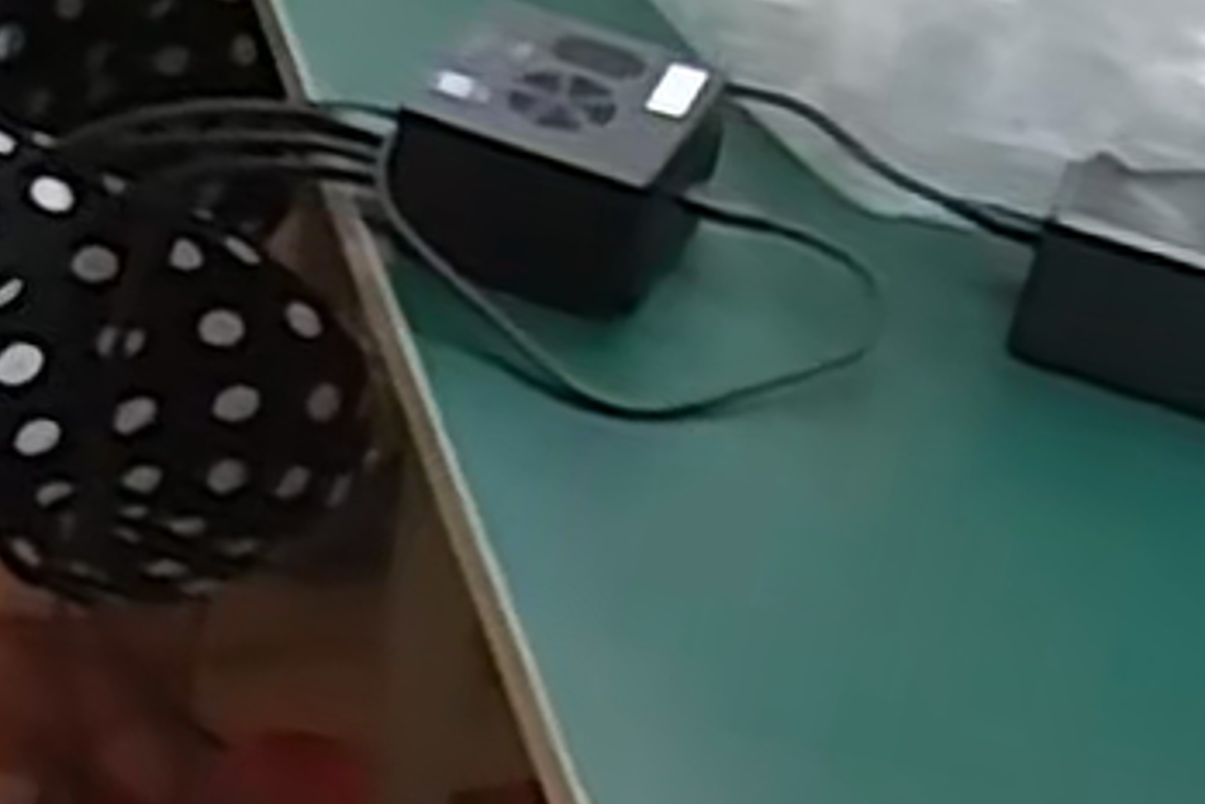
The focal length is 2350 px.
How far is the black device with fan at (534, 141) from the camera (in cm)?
68.5
